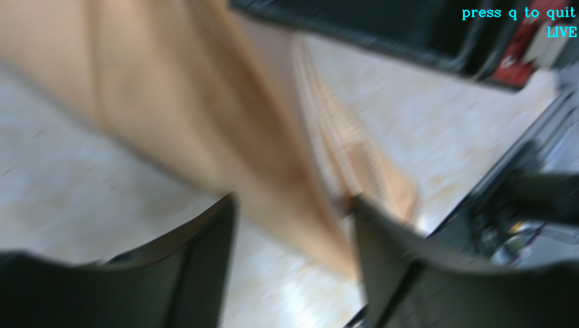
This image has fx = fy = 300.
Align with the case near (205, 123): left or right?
left
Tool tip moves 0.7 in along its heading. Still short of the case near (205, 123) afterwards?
Yep.
